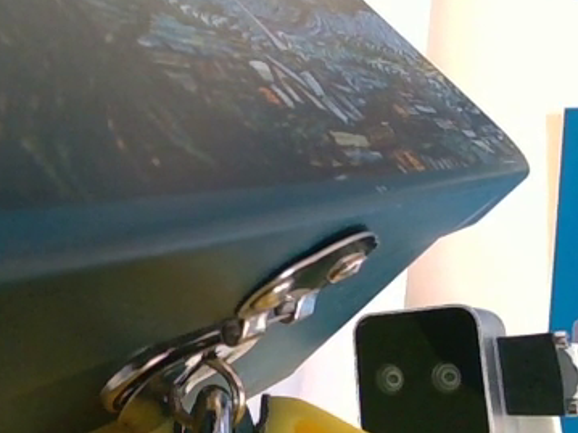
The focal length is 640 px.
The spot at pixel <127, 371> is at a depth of 2.7 inches.
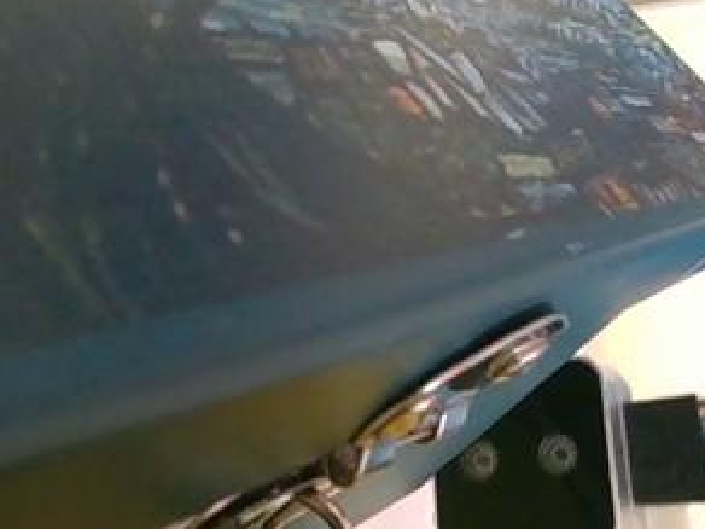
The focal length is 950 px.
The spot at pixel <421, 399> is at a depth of 3.1 inches.
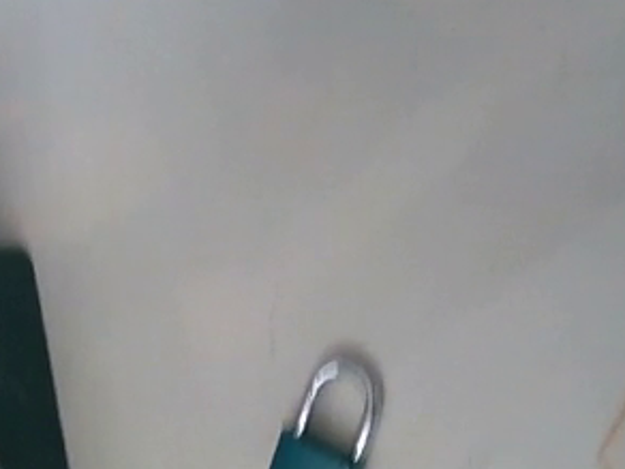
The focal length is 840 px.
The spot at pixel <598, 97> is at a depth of 7.7 inches.
